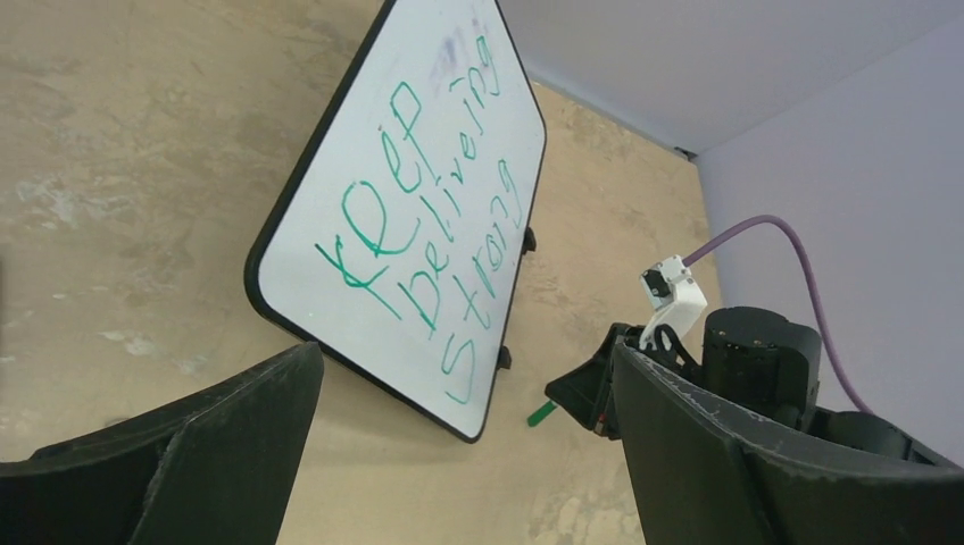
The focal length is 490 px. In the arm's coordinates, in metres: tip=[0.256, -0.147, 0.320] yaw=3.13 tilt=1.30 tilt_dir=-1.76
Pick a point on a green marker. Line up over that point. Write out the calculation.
Green marker: at (537, 417)
Where the gripper would land: (259, 435)
Gap right in the picture ≈ 0.283 m
Gap up in the picture ≈ 0.035 m
Picture right, in the arm's axes = (cos(yaw), sin(yaw)) = (cos(3.13), sin(3.13)) = (-1.000, 0.012)
Picture up, in the arm's axes = (-sin(yaw), cos(yaw)) = (-0.012, -1.000)
Move = gap right * picture right + gap up * picture up = 0.283 * (-1.000, 0.012) + 0.035 * (-0.012, -1.000) = (-0.283, -0.032) m
New position = tip + move = (0.256, -0.147) + (-0.283, -0.032) = (-0.027, -0.179) m
Distance to move = sqrt((-0.283)^2 + (-0.032)^2) = 0.285 m
Lined up to begin with (within 0.02 m)? 0.285 >= 0.02, so no
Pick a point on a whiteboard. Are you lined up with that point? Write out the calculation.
Whiteboard: at (383, 267)
Where the gripper would land: (259, 435)
Gap right in the picture ≈ 0.036 m
Gap up in the picture ≈ 0.103 m
Picture right, in the arm's axes = (cos(yaw), sin(yaw)) = (cos(3.13), sin(3.13)) = (-1.000, 0.012)
Picture up, in the arm's axes = (-sin(yaw), cos(yaw)) = (-0.012, -1.000)
Move = gap right * picture right + gap up * picture up = 0.036 * (-1.000, 0.012) + 0.103 * (-0.012, -1.000) = (-0.037, -0.103) m
New position = tip + move = (0.256, -0.147) + (-0.037, -0.103) = (0.219, -0.250) m
Distance to move = sqrt((-0.037)^2 + (-0.103)^2) = 0.109 m
Lined up (within 0.02 m)? 0.109 >= 0.02, so no
